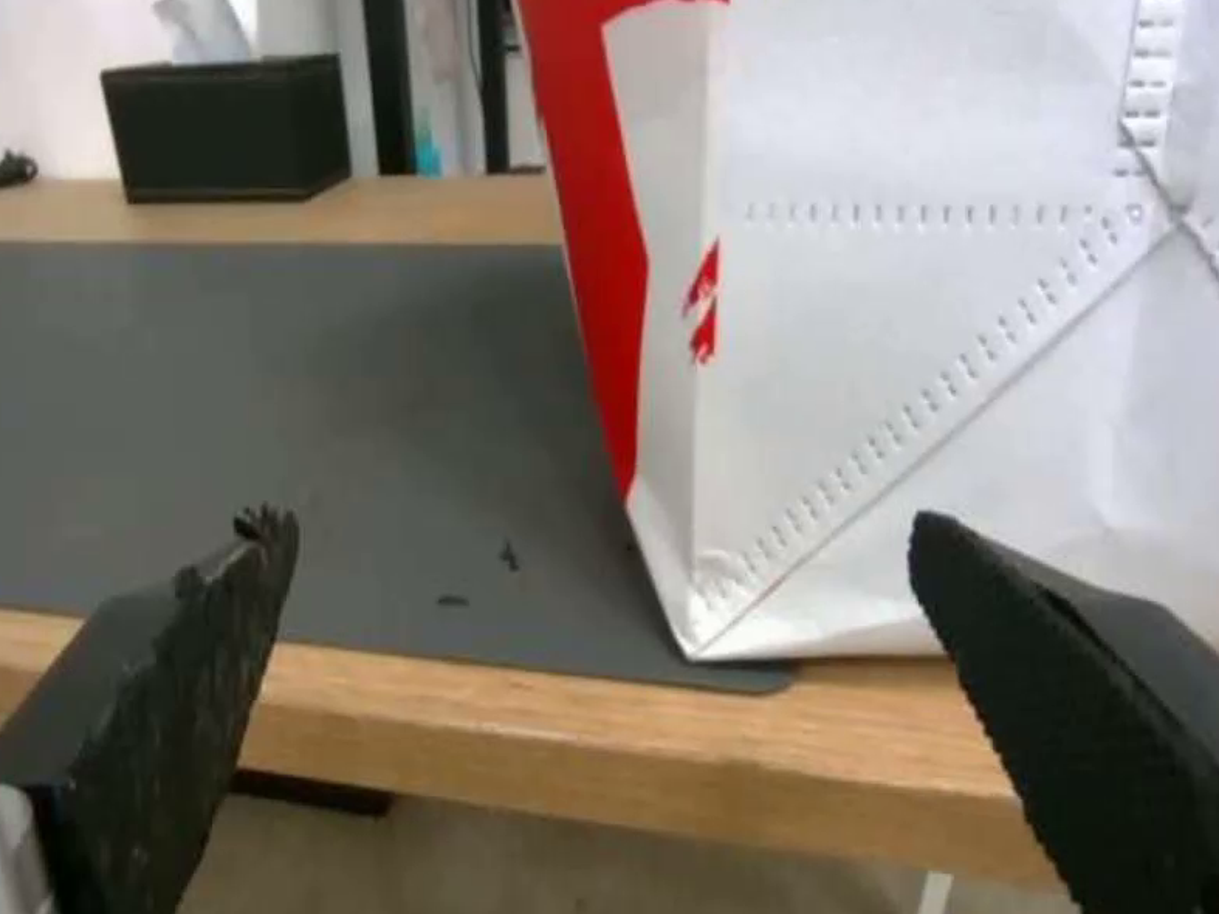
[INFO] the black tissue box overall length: 8.9 inches
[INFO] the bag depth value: 7.2 inches
